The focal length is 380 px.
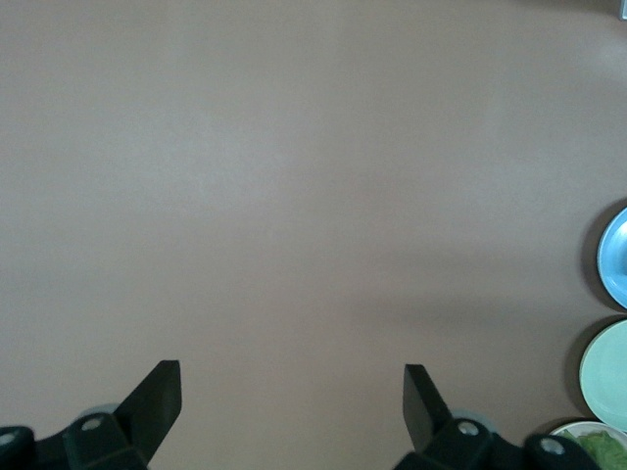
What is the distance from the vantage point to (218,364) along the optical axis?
663 mm

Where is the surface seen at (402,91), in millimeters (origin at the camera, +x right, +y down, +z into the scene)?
(139, -240, 614)

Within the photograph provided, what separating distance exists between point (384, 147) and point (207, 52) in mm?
330

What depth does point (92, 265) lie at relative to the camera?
654mm

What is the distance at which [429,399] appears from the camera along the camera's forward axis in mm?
121

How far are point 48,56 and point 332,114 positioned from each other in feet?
1.58

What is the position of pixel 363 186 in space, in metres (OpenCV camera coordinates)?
(0.078, -0.087, 0.629)

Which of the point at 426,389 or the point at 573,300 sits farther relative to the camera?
the point at 573,300

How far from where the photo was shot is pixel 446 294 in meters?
0.64

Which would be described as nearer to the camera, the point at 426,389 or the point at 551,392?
the point at 426,389

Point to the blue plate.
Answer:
(615, 258)

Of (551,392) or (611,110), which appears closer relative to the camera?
(611,110)

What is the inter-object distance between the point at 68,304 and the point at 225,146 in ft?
1.29

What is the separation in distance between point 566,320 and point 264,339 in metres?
0.52

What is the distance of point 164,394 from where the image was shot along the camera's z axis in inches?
5.29

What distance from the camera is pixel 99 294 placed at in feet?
2.16

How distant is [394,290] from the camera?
642 millimetres

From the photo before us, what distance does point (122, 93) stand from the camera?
0.63 metres
